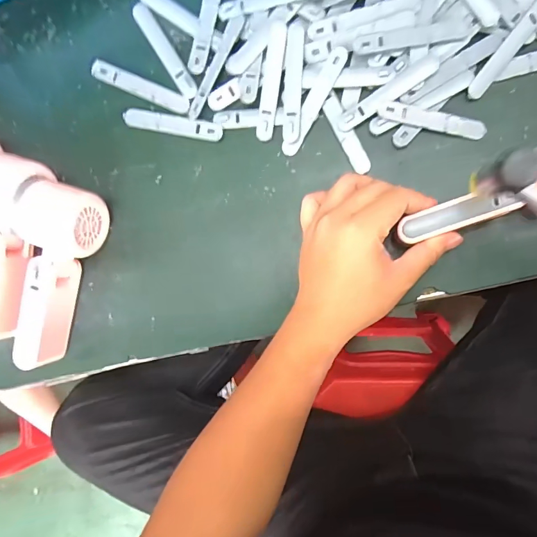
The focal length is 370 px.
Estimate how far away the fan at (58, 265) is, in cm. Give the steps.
Opposite edges: (76, 187), (16, 367)
Physical size ≈ 17.4 cm
Size in pixels = √((76 - 16)² + (367 - 187)²) = 190 px
Depth = focal length · physical size / size in pixels = 370 · 17.4 / 190 = 33.9 cm
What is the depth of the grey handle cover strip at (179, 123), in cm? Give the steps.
Opposite edges: (122, 116), (223, 134)
Physical size ≈ 9.4 cm
Size in pixels = √((223 - 122)² + (134 - 116)²) = 103 px
Depth = focal length · physical size / size in pixels = 370 · 9.4 / 103 = 33.8 cm
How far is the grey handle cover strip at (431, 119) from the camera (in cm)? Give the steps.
Opposite edges: (379, 109), (486, 132)
Physical size ≈ 9.4 cm
Size in pixels = √((486 - 379)² + (132 - 109)²) = 109 px
Depth = focal length · physical size / size in pixels = 370 · 9.4 / 109 = 31.9 cm
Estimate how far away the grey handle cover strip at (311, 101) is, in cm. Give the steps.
Opposite edges: (342, 47), (286, 156)
Physical size ≈ 10.8 cm
Size in pixels = √((342 - 286)² + (156 - 47)²) = 123 px
Depth = focal length · physical size / size in pixels = 370 · 10.8 / 123 = 32.5 cm
